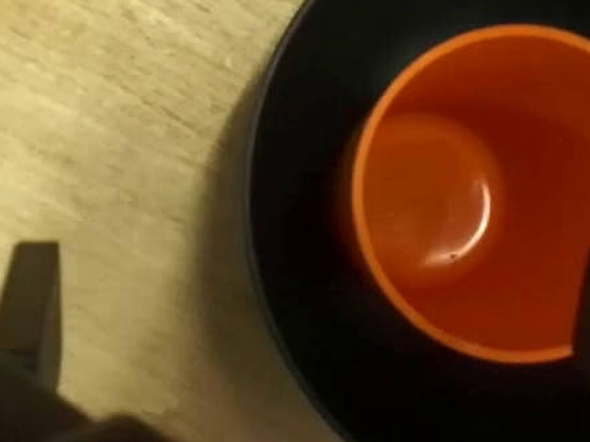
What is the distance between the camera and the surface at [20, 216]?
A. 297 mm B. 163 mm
A. 297 mm
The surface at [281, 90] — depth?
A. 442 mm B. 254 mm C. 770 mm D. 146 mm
B. 254 mm
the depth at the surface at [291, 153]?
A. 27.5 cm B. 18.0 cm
A. 27.5 cm
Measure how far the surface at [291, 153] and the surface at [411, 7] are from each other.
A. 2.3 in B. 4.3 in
A. 2.3 in
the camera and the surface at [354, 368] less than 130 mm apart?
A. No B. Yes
A. No
